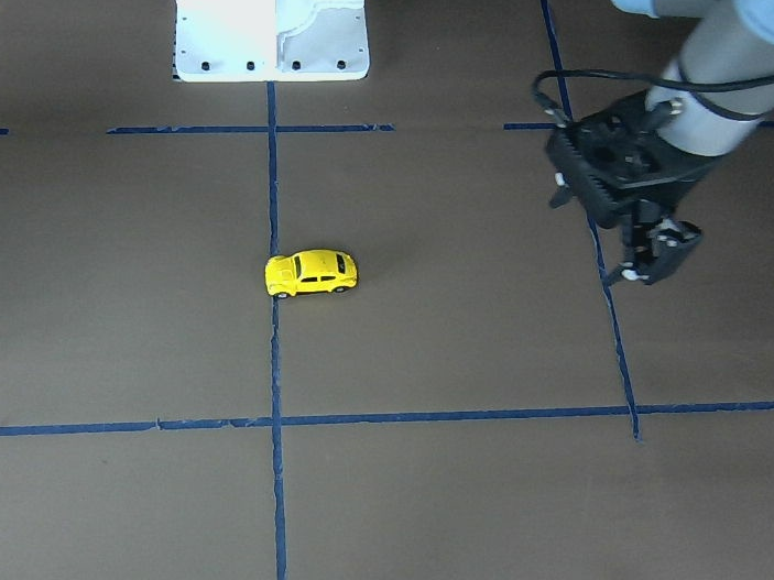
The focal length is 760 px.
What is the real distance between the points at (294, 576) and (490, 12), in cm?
82.4
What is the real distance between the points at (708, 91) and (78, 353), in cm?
66.3
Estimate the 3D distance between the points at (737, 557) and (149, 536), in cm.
61.1
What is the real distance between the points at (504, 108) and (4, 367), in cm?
70.9
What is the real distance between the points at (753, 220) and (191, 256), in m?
0.71
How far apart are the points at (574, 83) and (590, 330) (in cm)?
38.3
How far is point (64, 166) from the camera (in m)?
0.96
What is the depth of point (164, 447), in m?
0.82
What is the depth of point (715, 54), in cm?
48.5
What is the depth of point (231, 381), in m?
0.85
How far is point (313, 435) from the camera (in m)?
0.83
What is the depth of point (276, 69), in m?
1.02
